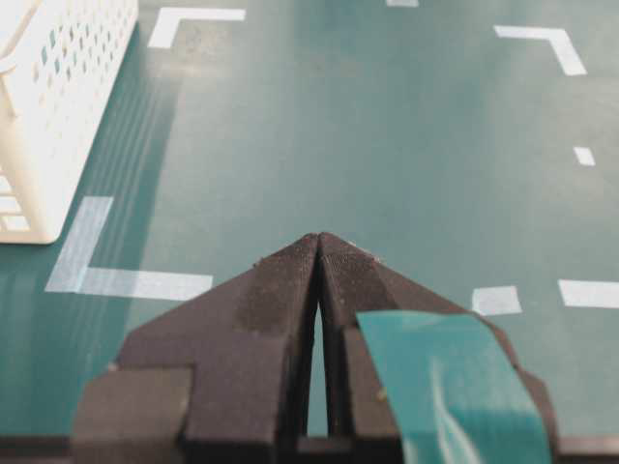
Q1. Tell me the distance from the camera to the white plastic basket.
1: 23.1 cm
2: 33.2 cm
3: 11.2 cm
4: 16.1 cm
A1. 2

